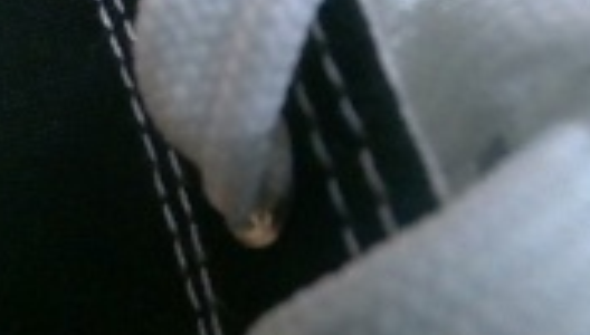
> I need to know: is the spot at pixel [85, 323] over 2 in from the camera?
yes
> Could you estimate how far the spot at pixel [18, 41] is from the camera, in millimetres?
70 mm
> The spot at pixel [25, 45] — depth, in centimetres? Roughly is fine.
7 cm
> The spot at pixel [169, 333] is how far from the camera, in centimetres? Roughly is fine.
7 cm
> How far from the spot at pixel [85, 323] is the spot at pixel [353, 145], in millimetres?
37 mm
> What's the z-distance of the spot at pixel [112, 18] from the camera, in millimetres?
68 mm
